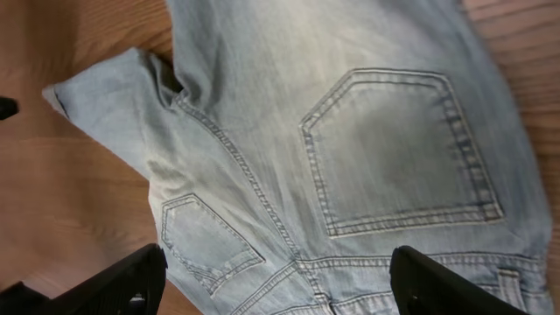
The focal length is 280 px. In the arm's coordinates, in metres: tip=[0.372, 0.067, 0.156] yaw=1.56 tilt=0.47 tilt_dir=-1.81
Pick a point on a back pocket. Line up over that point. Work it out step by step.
Back pocket: pixel (398, 153)
Spot straight below the gripper: (367, 142)
Gap right in the image ≈ 0.024 m
Gap up in the image ≈ -0.007 m
Image right, in the arm's axes = (cos(yaw), sin(yaw)) = (cos(1.56), sin(1.56)) = (0.011, 1.000)
Image up, in the arm's axes = (-sin(yaw), cos(yaw)) = (-1.000, 0.011)
Move = gap right × image right + gap up × image up = 0.024 × (0.011, 1.000) + (-0.007) × (-1.000, 0.011) = (0.007, 0.024) m
Goal = tip + move = (0.372, 0.067) + (0.007, 0.024) = (0.379, 0.091) m
Distance to move = √(0.007² + 0.024²) = 0.025 m
Lined up before the move (within 0.02 m)? 0.025 ≥ 0.02, so no
